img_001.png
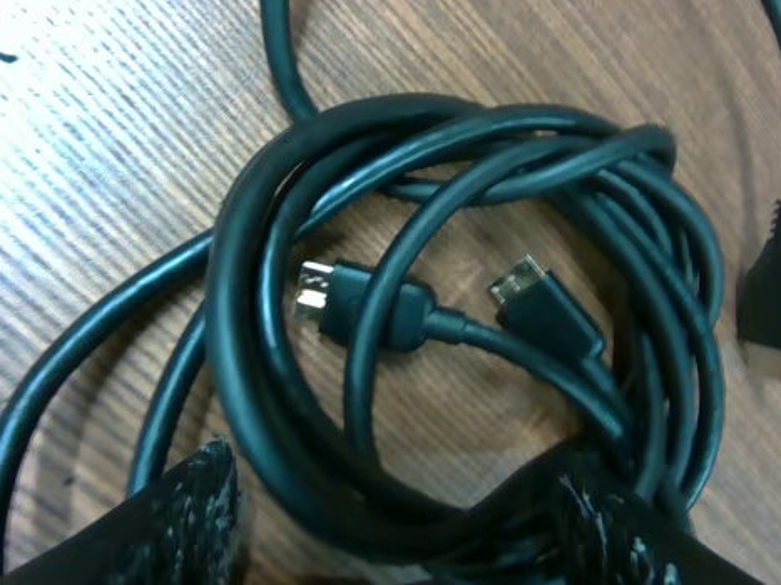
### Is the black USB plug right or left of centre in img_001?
right

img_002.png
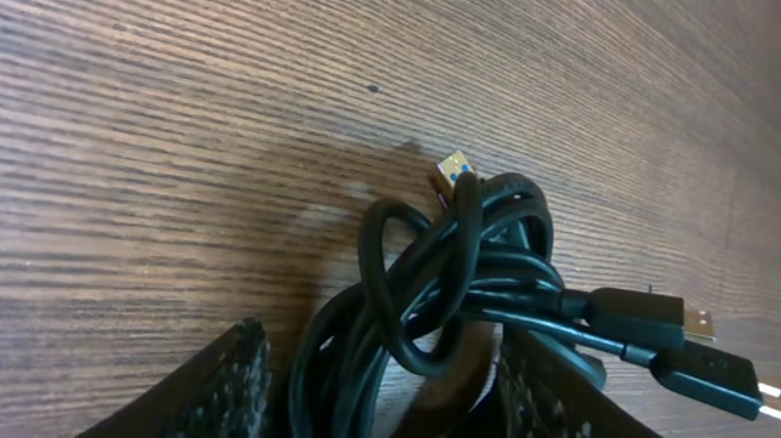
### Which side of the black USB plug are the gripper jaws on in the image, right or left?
left

